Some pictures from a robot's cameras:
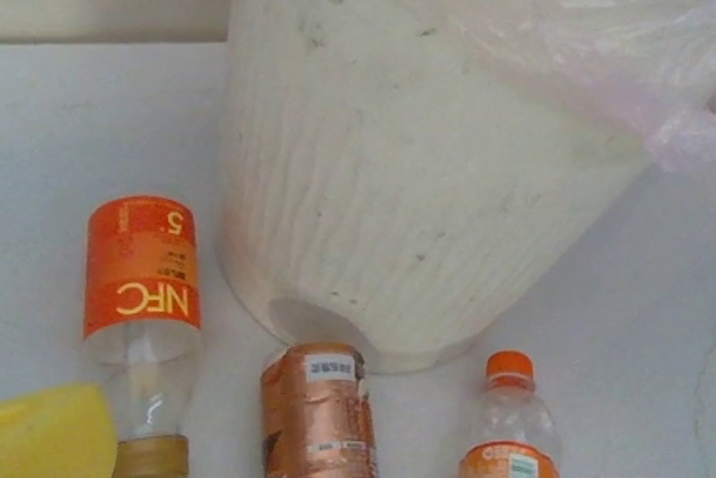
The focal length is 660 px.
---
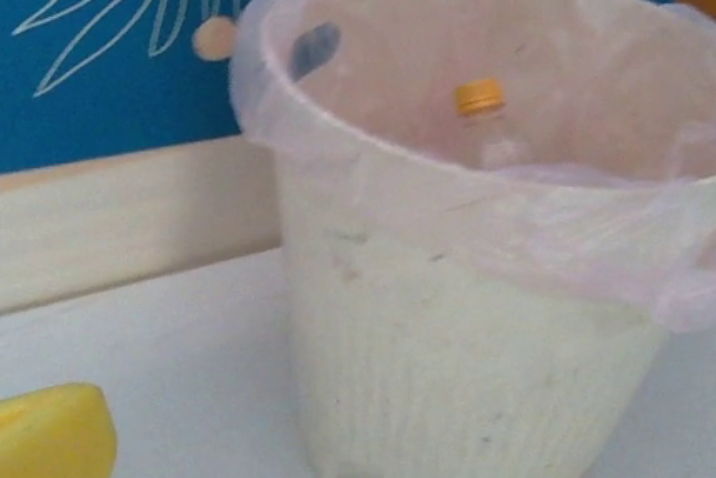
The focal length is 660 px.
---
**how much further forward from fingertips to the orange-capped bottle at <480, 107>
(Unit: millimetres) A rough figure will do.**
317 mm.

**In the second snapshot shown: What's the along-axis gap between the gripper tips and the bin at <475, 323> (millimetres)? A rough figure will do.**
149 mm.

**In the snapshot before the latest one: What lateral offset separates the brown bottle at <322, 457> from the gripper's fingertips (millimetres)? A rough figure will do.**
Left 53 mm.

